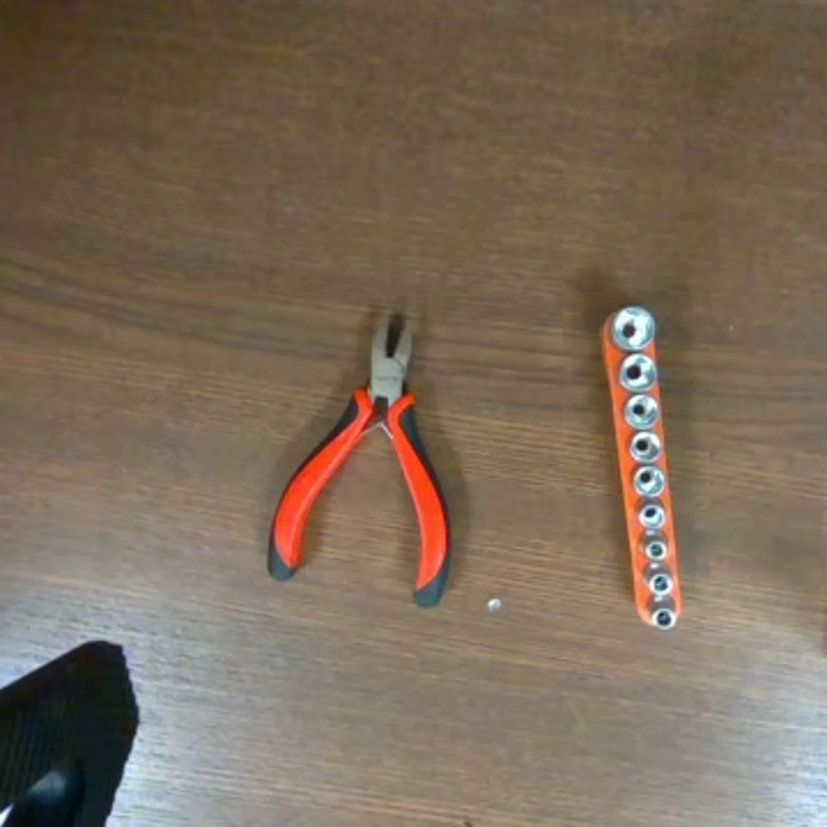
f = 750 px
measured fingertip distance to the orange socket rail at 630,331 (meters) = 0.199
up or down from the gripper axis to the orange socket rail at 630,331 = down
